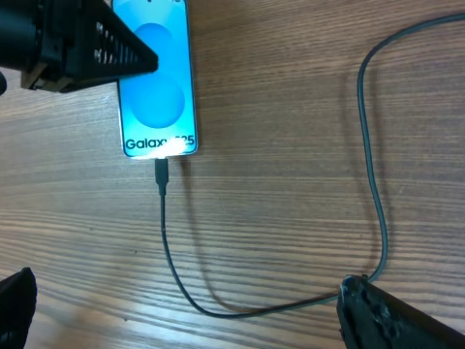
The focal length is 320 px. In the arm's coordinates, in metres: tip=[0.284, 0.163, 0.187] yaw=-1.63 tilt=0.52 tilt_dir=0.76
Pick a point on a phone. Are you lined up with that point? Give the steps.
Phone: pixel (157, 98)
Where the gripper would land: (275, 196)
Error right in the picture ~ -0.109 m
Error up in the picture ~ 0.090 m
Picture right, in the arm's axes = (cos(yaw), sin(yaw)) = (cos(-1.63), sin(-1.63)) = (-0.059, -0.998)
Picture up, in the arm's axes = (-sin(yaw), cos(yaw)) = (0.998, -0.059)
Move = error right * picture right + error up * picture up = -0.109 * (-0.059, -0.998) + 0.090 * (0.998, -0.059) = (0.096, 0.103) m
Target = tip + move = (0.284, 0.163) + (0.096, 0.103) = (0.380, 0.266) m
Length of the move = sqrt(0.096**2 + 0.103**2) = 0.141 m
Lined up (within 0.02 m)? 0.141 >= 0.02, so no
